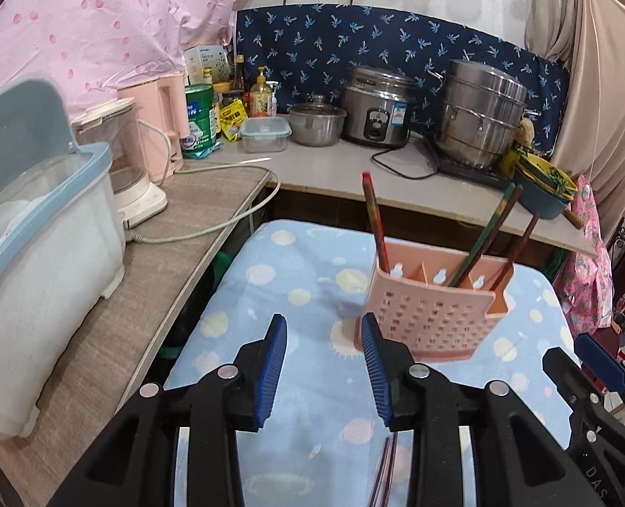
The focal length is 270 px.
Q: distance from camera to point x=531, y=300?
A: 41.1 cm
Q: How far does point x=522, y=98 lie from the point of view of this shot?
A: 51.3 cm
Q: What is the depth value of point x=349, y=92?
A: 74.7 cm
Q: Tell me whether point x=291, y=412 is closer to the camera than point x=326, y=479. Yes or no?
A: no
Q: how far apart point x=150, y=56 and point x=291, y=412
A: 86.8 cm
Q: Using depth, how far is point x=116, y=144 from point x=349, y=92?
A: 68.0 cm
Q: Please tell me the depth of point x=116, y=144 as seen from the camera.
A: 40.6 cm
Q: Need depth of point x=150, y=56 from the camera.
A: 49.3 cm
